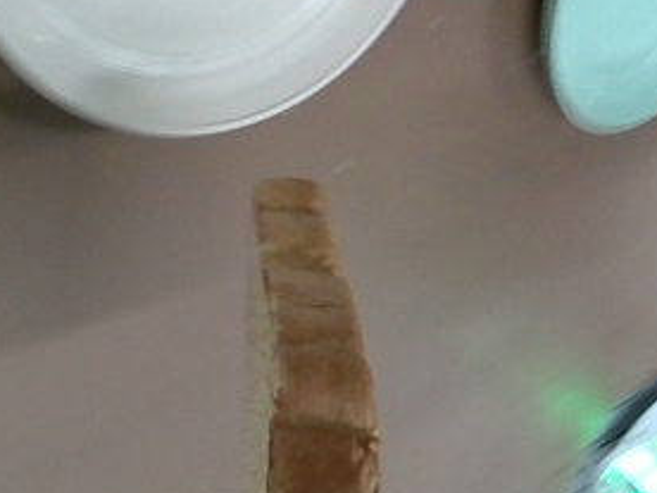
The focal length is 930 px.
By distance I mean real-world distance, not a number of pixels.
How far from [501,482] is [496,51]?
1.562 ft

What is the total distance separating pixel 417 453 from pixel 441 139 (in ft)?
0.947

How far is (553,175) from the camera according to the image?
2.008 feet

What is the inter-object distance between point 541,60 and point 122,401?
0.989 ft

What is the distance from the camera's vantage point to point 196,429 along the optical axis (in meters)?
0.525

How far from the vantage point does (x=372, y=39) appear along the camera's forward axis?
1.327 ft

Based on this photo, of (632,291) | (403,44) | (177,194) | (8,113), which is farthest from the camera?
(632,291)

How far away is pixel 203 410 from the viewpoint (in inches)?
20.50

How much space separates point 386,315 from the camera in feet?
1.901

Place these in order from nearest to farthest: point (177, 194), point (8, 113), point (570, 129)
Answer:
point (8, 113), point (177, 194), point (570, 129)

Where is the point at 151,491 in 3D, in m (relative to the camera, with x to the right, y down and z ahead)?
(-0.099, 0.138, 0.531)

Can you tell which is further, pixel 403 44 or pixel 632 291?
pixel 632 291

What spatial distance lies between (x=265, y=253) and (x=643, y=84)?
47.4 centimetres

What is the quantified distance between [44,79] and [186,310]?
0.170 meters

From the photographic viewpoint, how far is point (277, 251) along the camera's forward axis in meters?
0.177

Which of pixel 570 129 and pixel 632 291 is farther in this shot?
pixel 632 291

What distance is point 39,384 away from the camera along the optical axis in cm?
43.6

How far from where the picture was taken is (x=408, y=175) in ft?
1.697

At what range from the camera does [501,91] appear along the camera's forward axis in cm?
52.7

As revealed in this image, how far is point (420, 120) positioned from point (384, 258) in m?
0.091

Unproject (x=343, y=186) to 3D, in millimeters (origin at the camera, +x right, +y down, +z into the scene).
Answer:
(9, -32, 489)

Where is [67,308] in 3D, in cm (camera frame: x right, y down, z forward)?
(-11.6, 2.7, 42.2)
